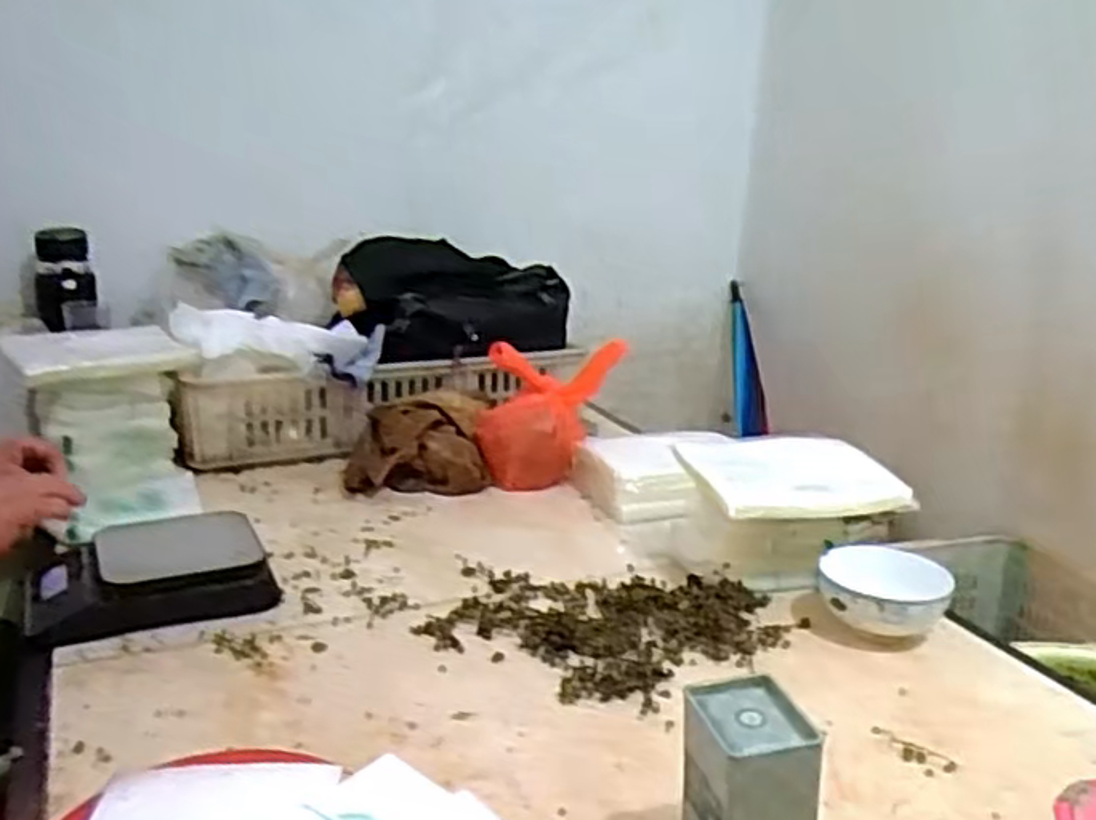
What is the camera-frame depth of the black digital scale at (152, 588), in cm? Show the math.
Opposite edges: (25, 602), (268, 561)
Actual size across the line of sight ≈ 23.8 cm
Size in the image = √((268 - 25)² + (602 - 561)²) = 246 px
Focal length ≈ 1020 px
Depth = focal length · actual size / size in the image = 1020 · 23.8 / 246 = 98.7 cm
